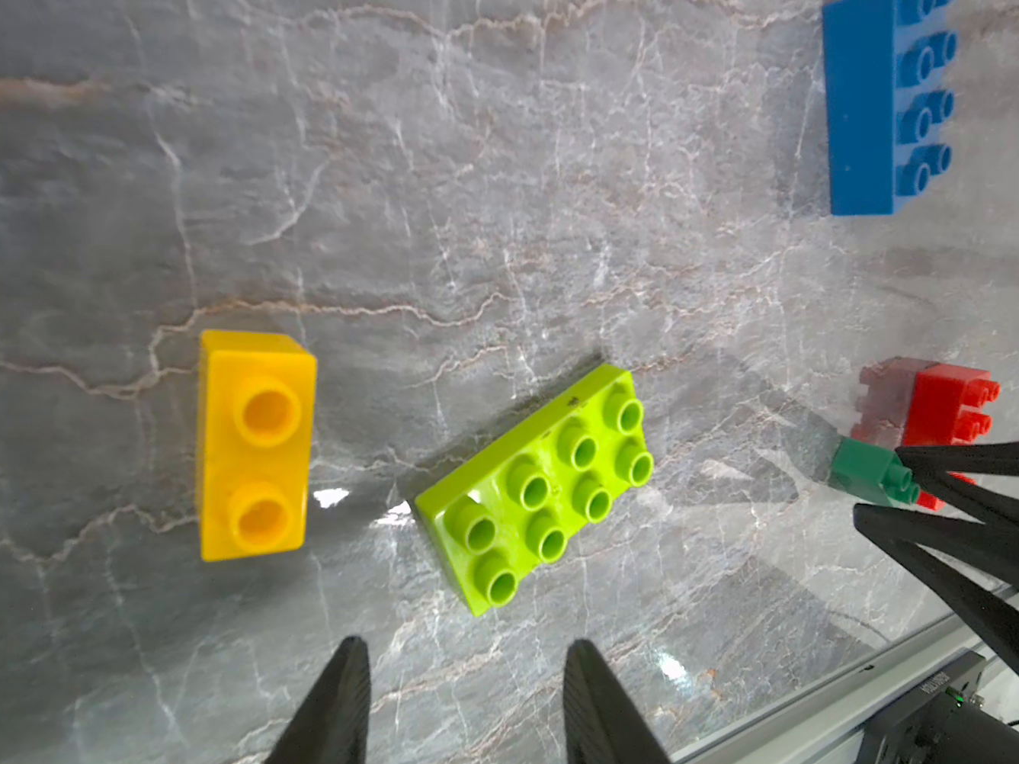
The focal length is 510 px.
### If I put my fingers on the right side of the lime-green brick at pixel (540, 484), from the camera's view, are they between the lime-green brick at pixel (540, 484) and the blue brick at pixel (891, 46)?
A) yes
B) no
A)

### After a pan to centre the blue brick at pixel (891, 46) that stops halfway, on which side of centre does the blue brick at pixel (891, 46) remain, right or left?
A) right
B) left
A)

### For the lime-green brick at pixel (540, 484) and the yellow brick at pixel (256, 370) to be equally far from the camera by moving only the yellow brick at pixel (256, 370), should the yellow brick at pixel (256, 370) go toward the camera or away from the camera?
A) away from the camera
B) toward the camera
A)

